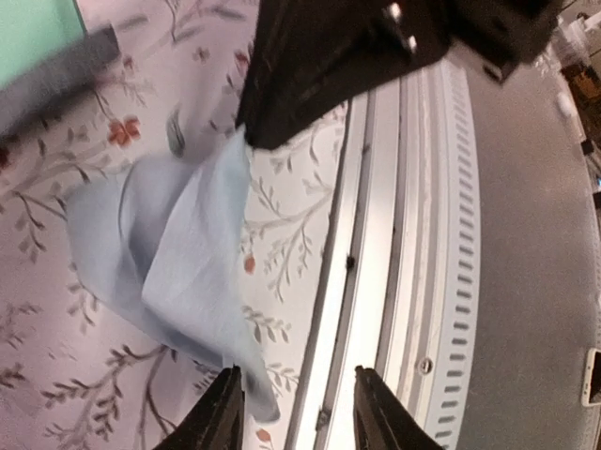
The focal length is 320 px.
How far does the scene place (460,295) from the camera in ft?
0.65

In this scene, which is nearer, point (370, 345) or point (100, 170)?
point (100, 170)

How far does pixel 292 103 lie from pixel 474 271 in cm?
19.2

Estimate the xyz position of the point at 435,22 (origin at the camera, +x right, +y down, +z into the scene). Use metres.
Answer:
(0.041, -0.058, 0.076)

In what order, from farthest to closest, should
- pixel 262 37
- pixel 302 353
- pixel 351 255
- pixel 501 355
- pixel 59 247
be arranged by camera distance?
pixel 501 355
pixel 351 255
pixel 302 353
pixel 59 247
pixel 262 37

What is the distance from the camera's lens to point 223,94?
0.17 m

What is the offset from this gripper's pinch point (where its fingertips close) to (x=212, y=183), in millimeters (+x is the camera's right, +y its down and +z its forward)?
(-26, -63, 1)

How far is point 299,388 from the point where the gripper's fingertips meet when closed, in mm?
62

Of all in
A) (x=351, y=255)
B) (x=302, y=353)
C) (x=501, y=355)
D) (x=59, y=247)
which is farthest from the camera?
(x=501, y=355)

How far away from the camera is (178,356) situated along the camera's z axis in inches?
5.10

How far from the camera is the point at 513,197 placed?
25.9 centimetres

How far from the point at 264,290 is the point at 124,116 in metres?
0.12

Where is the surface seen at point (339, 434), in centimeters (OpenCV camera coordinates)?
(2.3, 11.7, 14.6)

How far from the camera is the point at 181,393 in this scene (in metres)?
0.12

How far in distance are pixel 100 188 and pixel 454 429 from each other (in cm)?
26.3

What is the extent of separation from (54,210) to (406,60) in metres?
0.16

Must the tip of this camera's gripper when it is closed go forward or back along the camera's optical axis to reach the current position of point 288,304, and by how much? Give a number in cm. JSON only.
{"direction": "forward", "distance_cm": 6.2}

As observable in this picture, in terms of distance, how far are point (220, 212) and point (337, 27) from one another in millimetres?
61

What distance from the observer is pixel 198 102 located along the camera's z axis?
0.16 metres

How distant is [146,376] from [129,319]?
2.7 cm

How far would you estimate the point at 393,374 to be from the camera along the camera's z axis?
0.549ft

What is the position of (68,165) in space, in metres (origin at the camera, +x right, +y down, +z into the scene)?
(-0.114, -0.027, 0.129)

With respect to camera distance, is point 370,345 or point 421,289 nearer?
point 370,345

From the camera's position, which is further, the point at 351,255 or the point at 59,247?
the point at 351,255

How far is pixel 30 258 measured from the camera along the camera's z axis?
11.2 cm

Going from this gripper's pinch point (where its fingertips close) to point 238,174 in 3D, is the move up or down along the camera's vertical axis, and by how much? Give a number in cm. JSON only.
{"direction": "up", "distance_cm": 6.6}

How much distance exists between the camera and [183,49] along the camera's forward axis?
0.554ft
